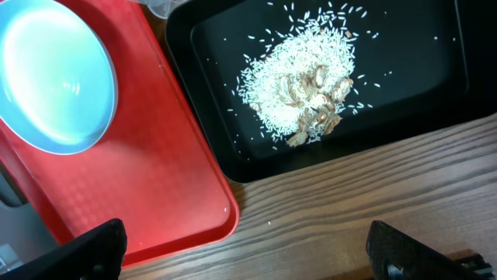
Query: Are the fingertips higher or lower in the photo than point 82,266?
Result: Higher.
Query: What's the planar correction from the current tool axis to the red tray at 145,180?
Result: Left 13.7 centimeters, down 12.0 centimeters.
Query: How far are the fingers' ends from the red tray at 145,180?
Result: About 28.1 centimeters.
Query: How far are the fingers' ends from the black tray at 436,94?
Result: About 25.8 centimeters.
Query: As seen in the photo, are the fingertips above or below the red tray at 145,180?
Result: Below.
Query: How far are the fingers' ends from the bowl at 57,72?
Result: About 34.0 centimeters.
